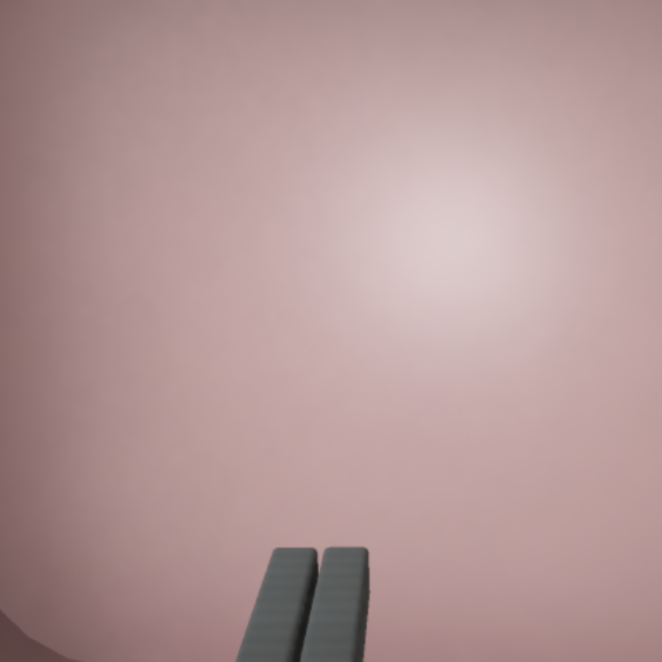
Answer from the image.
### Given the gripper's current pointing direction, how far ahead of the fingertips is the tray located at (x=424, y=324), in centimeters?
7.1 cm

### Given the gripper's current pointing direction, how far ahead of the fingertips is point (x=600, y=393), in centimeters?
6.5 cm

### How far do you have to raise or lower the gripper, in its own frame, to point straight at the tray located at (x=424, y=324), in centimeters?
2.1 cm up

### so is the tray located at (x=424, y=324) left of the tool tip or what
no

